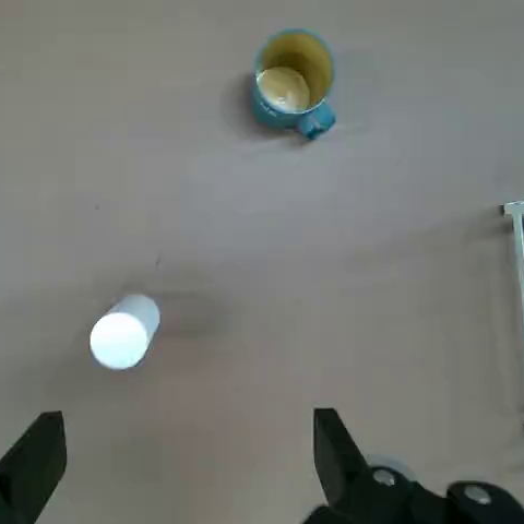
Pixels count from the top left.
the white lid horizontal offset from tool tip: 9.0 cm left
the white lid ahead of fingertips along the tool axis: 26.4 cm
